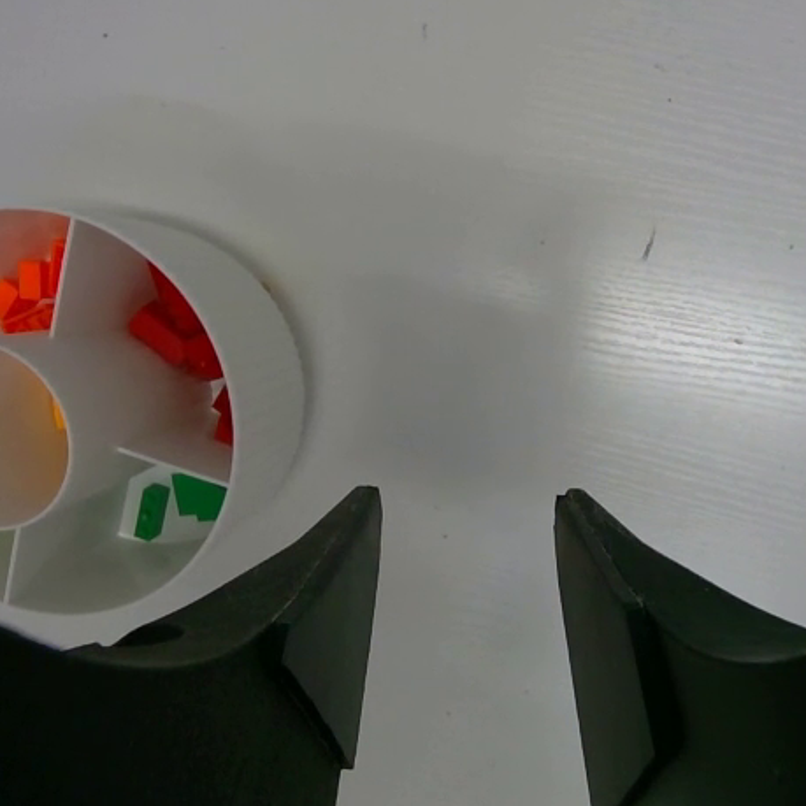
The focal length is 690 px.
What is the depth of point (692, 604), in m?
0.083
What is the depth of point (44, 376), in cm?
21.4
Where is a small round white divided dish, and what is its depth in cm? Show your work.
Position in the image: (20, 489)
Edge pixels: (105, 215), (105, 608)
Size in the image = 608 − 215 = 393 px
True size ≈ 14.4 cm
Distance = focal length × true size ÷ size in the image = 690 × 14.4 ÷ 393 = 25.3 cm
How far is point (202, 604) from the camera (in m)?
0.085
